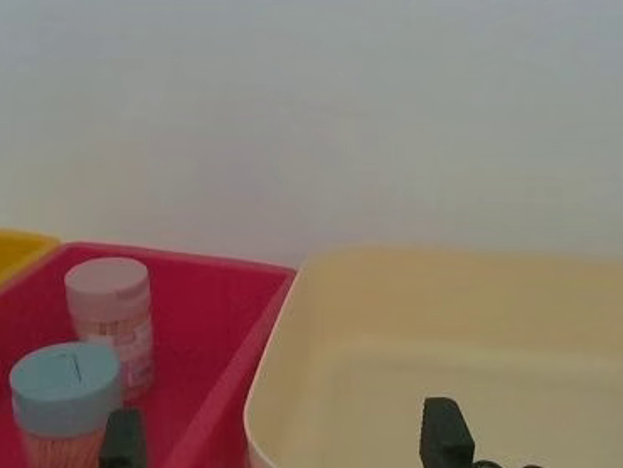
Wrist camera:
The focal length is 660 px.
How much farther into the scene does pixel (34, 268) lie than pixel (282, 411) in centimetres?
5.9
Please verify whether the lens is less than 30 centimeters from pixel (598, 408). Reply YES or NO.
NO
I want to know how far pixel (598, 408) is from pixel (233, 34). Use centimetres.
34.7
